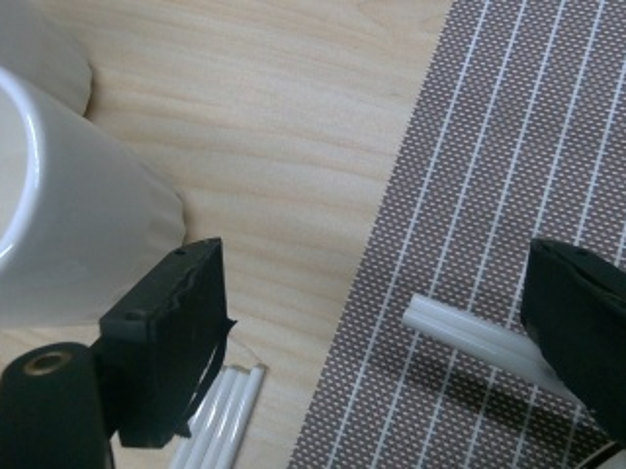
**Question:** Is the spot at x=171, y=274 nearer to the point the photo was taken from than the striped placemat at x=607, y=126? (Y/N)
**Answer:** Y

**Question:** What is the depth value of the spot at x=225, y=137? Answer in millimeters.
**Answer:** I'd say 163 mm.

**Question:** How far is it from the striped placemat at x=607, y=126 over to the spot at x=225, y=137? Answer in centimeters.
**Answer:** Estimated: 13.4 cm.

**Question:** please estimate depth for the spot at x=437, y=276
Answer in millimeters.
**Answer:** Around 137 mm.

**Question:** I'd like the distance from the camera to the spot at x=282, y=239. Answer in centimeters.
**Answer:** Roughly 15.0 cm.

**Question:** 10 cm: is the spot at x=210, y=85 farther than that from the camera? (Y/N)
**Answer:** Y

